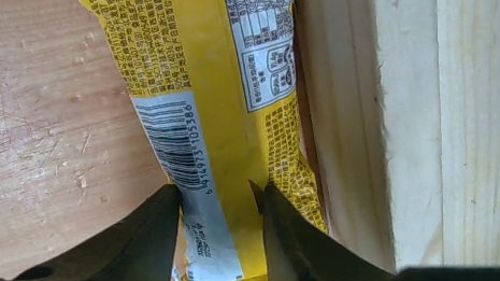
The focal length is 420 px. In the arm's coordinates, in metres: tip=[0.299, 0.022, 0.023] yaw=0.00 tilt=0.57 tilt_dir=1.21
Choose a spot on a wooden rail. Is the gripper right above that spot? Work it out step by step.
Wooden rail: at (413, 81)
Going straight down, the gripper lands at: (219, 197)
Error right in the image ~ 0.040 m
Error up in the image ~ 0.048 m
Image right, in the arm's axes = (cos(yaw), sin(yaw)) = (cos(0.00), sin(0.00)) = (1.000, 0.000)
Image up, in the arm's axes = (-sin(yaw), cos(yaw)) = (0.000, 1.000)
Move = error right * image right + error up * image up = 0.040 * (1.000, 0.000) + 0.048 * (0.000, 1.000) = (0.040, 0.048) m
Target = tip + move = (0.299, 0.022) + (0.040, 0.048) = (0.339, 0.070) m
Distance to move = sqrt(0.040**2 + 0.048**2) = 0.062 m
Lined up (within 0.02 m)? 0.062 >= 0.02, so no
